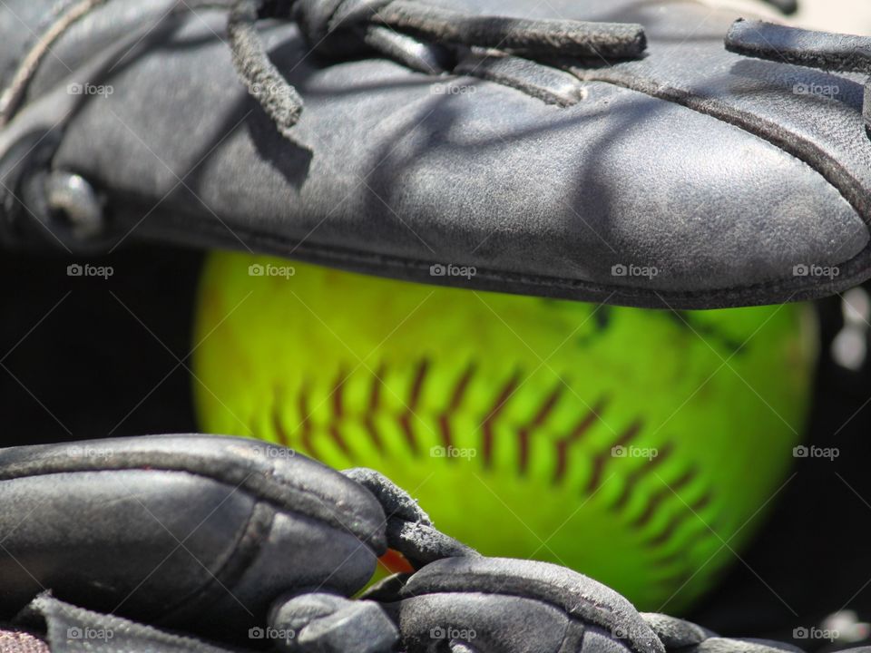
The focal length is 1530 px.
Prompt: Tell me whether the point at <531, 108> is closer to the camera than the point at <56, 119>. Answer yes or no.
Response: yes

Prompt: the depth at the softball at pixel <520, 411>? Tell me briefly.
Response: Maybe 23.6 centimeters.

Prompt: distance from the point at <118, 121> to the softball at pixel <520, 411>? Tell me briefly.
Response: 8.6 centimeters or so.

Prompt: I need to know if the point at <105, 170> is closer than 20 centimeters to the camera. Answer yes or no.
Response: no

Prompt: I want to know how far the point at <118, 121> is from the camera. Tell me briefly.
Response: About 26.0 centimeters from the camera.

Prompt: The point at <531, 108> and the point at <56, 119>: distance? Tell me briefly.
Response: Straight line: 9.0 centimeters.

